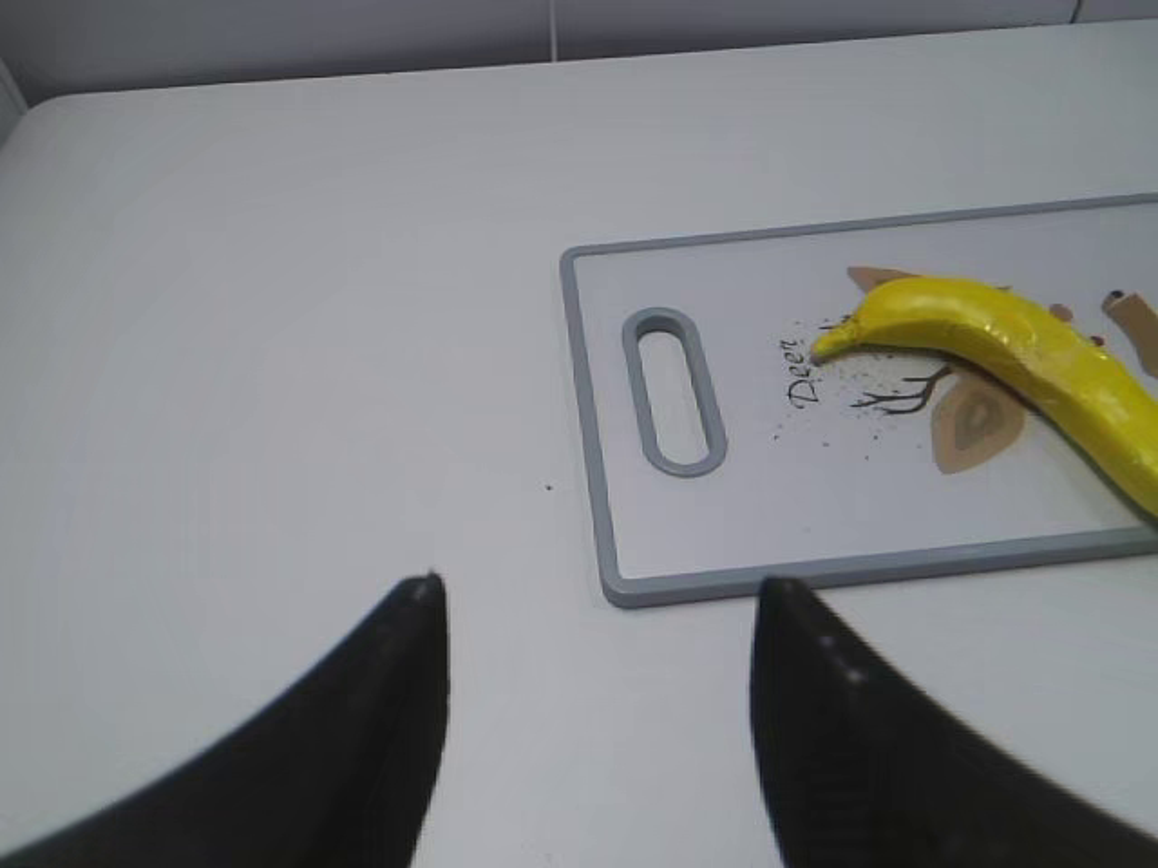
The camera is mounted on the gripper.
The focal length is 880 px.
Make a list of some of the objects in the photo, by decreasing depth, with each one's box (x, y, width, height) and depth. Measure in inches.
1. white cutting board: [563, 197, 595, 409]; 15.8 in
2. yellow banana: [812, 277, 346, 240]; 15.6 in

